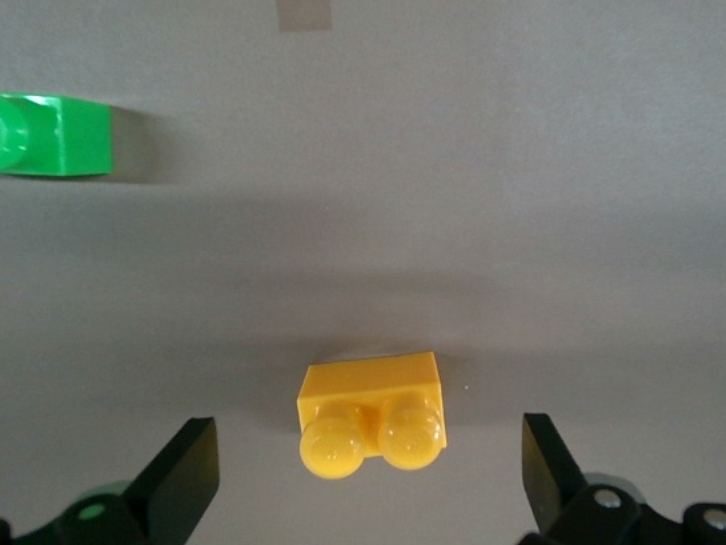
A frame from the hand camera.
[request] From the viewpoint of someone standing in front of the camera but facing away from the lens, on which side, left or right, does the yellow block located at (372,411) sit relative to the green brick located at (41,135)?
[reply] right
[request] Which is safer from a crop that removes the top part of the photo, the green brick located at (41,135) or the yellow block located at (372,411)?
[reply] the yellow block
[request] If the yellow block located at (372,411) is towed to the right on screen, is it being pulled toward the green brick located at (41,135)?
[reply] no
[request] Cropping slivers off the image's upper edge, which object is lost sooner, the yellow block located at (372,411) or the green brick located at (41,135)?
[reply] the green brick
